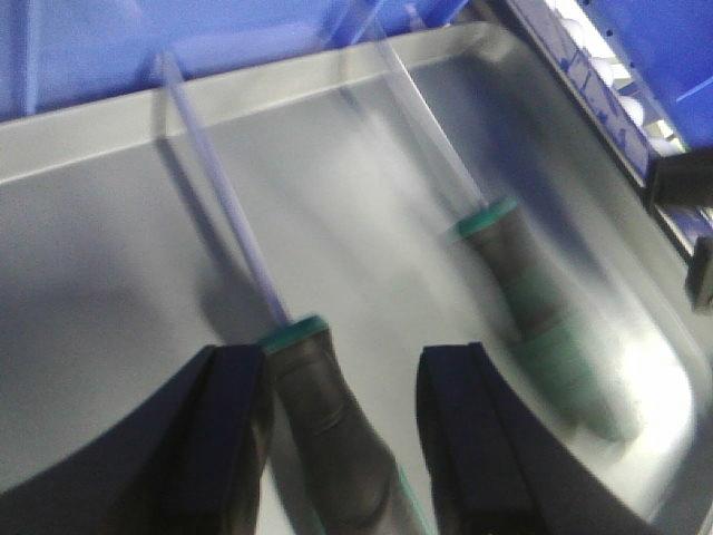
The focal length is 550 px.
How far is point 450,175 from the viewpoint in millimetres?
269

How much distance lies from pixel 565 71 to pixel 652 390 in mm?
185

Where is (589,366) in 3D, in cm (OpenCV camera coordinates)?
(10.4, 5.3, 23.6)

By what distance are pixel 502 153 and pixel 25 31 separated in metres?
0.23

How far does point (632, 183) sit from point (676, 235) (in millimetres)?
36

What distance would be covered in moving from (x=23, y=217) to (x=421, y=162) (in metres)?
0.17

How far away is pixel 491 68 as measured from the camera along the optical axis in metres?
0.32

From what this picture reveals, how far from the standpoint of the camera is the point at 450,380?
9.6cm

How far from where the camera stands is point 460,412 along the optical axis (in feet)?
0.28

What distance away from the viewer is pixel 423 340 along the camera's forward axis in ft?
0.74

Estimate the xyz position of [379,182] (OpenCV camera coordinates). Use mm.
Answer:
(15, -27, 246)

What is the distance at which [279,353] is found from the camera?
17.7cm

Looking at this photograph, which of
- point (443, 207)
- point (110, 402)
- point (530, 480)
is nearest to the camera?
point (530, 480)

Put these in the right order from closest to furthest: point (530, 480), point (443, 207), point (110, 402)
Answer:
point (530, 480) → point (110, 402) → point (443, 207)

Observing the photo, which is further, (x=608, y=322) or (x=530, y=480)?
(x=608, y=322)

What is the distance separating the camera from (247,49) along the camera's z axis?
0.713 ft

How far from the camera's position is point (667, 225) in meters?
0.30

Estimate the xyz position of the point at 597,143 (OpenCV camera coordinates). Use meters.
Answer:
(0.143, -0.056, 0.313)

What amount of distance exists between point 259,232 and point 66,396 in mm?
83

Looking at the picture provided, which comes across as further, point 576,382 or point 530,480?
point 576,382

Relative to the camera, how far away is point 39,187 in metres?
0.18

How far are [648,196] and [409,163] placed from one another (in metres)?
0.10

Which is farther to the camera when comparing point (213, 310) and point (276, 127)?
point (276, 127)
